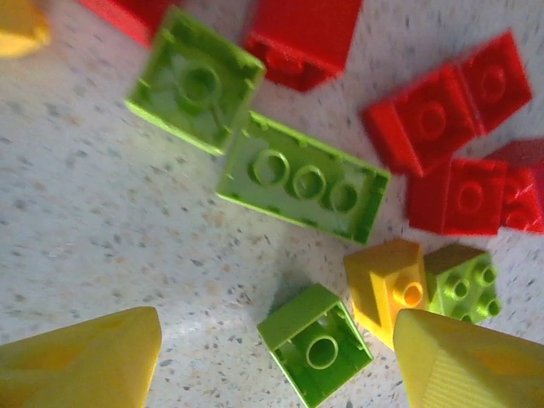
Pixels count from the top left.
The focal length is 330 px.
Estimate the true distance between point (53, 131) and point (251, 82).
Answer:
Point (251, 82) lies at a distance from point (53, 131) of about 6.7 centimetres.
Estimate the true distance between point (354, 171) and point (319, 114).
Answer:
Point (319, 114) lies at a distance from point (354, 171) of about 2.8 centimetres.
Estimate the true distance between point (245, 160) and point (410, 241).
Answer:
Point (410, 241) lies at a distance from point (245, 160) of about 8.2 centimetres.
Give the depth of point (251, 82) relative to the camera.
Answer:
The distance from the camera to point (251, 82) is 10.5 centimetres.
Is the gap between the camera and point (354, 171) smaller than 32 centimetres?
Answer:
Yes
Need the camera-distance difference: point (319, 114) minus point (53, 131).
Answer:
The camera's distance to point (319, 114) is greater than its distance to point (53, 131) by 2.8 centimetres.
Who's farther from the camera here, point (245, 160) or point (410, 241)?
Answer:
From the camera's viewpoint, the farther of point (245, 160) and point (410, 241) is point (410, 241).
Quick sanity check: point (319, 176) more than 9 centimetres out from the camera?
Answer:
Yes
